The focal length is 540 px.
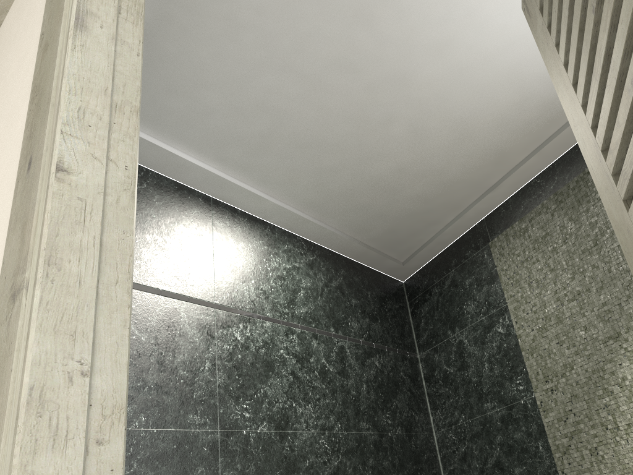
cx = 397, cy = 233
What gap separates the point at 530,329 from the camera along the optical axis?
3153 millimetres

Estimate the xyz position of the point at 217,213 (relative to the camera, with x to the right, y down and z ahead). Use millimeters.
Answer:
(-937, -106, 2807)

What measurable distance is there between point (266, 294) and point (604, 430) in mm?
1859

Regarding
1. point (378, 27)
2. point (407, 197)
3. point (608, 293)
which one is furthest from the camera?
point (407, 197)

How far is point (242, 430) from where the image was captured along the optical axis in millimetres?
2394

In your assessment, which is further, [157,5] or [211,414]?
[211,414]

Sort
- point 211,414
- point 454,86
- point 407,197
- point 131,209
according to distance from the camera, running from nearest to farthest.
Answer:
point 131,209, point 211,414, point 454,86, point 407,197

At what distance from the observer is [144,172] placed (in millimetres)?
2497

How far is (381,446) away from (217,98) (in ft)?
7.14

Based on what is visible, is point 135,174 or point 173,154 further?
point 173,154

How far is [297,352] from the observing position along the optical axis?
291cm

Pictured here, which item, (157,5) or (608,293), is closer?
(157,5)

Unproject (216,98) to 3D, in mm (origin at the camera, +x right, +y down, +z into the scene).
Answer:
(-756, -564, 2251)

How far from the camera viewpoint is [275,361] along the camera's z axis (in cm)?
274

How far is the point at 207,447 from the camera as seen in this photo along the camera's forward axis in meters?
2.21

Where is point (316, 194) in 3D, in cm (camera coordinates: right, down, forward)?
(-46, -22, 304)

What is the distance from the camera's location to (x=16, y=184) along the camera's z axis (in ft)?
3.30

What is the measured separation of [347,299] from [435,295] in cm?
75

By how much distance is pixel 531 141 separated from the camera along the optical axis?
9.72ft

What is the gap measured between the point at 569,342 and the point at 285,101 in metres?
1.91

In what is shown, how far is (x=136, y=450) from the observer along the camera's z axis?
195 centimetres

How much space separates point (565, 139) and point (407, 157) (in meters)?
0.87

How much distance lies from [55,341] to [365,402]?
264 cm
